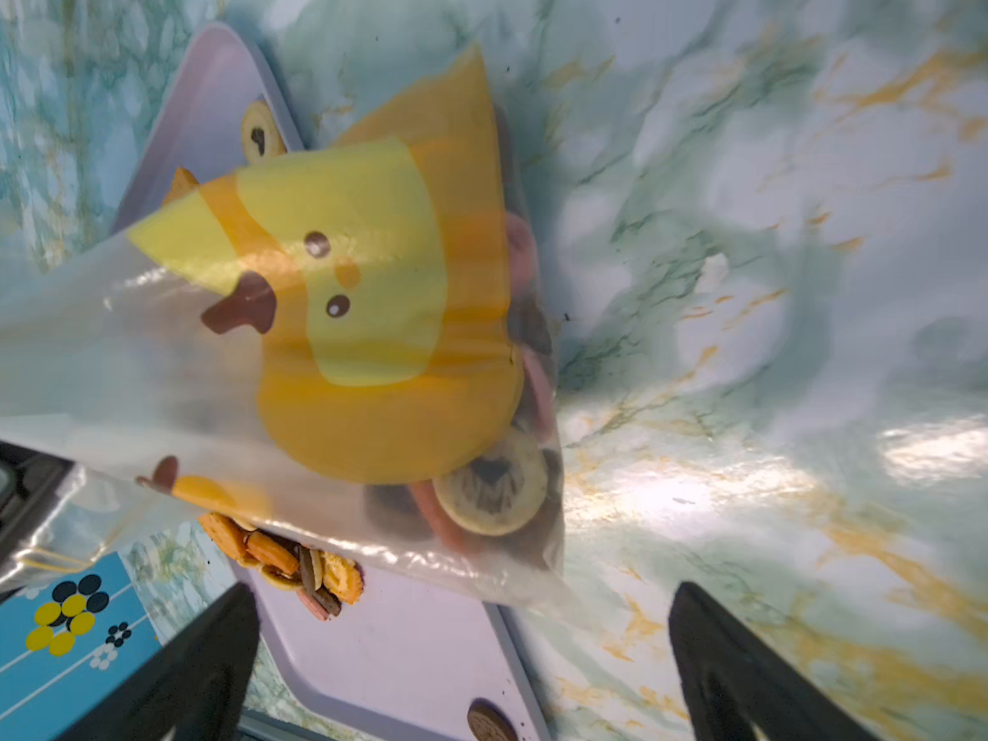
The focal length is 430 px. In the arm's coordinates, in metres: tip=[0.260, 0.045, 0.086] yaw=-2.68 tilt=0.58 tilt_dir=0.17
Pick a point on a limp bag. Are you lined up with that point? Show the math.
Limp bag: pixel (285, 358)
Where the gripper would land: (567, 455)
Error right in the picture ≈ -0.055 m
Error up in the picture ≈ 0.045 m
Picture right, in the arm's axes = (cos(yaw), sin(yaw)) = (cos(-2.68), sin(-2.68)) = (-0.895, -0.445)
Picture up, in the arm's axes = (-sin(yaw), cos(yaw)) = (0.445, -0.895)
Move = error right × picture right + error up × picture up = -0.055 × (-0.895, -0.445) + 0.045 × (0.445, -0.895) = (0.069, -0.016) m
Goal = tip + move = (0.260, 0.045) + (0.069, -0.016) = (0.329, 0.029) m
Length of the move = √(0.069² + (-0.016)²) = 0.071 m
Lined up (within 0.02 m)? 0.071 ≥ 0.02, so no
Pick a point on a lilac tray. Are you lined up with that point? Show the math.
Lilac tray: pixel (392, 670)
Where the gripper would land: (567, 455)
Error right in the picture ≈ -0.097 m
Error up in the picture ≈ -0.170 m
Picture right, in the arm's axes = (cos(yaw), sin(yaw)) = (cos(-2.68), sin(-2.68)) = (-0.895, -0.445)
Picture up, in the arm's axes = (-sin(yaw), cos(yaw)) = (0.445, -0.895)
Move = error right × picture right + error up × picture up = -0.097 × (-0.895, -0.445) + (-0.170) × (0.445, -0.895) = (0.011, 0.195) m
Goal = tip + move = (0.260, 0.045) + (0.011, 0.195) = (0.271, 0.240) m
Length of the move = √(0.011² + 0.195²) = 0.195 m
Lined up (within 0.02 m)? 0.195 ≥ 0.02, so no
